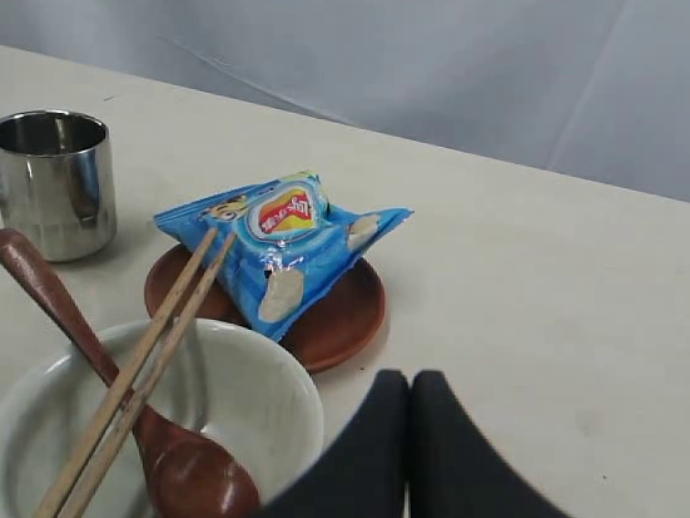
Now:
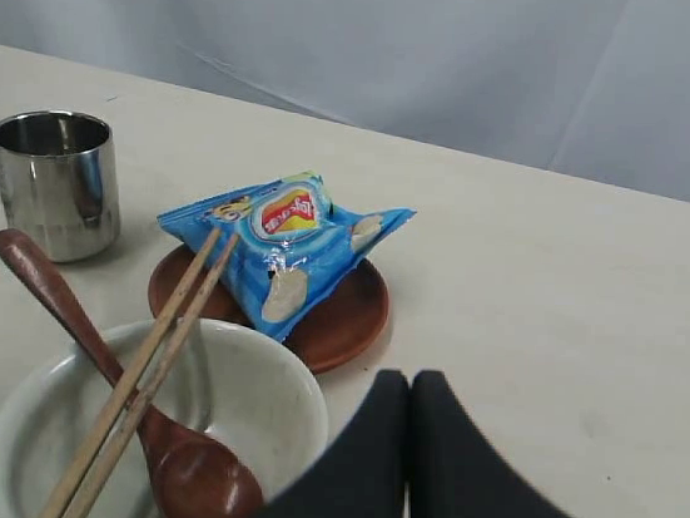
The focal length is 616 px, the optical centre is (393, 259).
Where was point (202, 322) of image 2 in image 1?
[198, 322]
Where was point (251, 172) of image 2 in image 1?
[248, 172]
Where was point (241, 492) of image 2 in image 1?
[236, 492]
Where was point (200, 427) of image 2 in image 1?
[196, 426]
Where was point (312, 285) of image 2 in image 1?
[309, 284]
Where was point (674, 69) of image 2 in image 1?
[672, 69]
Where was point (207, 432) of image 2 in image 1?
[203, 431]
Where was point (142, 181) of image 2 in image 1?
[139, 180]
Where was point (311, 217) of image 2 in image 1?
[308, 217]
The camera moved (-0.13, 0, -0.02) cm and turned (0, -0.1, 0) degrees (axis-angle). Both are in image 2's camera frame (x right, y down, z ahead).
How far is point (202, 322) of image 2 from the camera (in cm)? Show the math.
Same point in image 1: (198, 322)
Lens distortion: small
Corrected for the turn = (198, 322) rotated by (0, 0.1, 0) degrees = (199, 322)
Shift in x = 199 - 202 = -3 px, too small to triangulate
Depth ≈ 31.1 cm
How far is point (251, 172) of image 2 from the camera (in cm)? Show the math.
Same point in image 1: (248, 172)
Lens distortion: small
Corrected for the turn = (248, 172) rotated by (0, 0.1, 0) degrees = (249, 172)
Shift in x = 249 - 251 = -2 px, too small to triangulate
Depth ≈ 56.0 cm
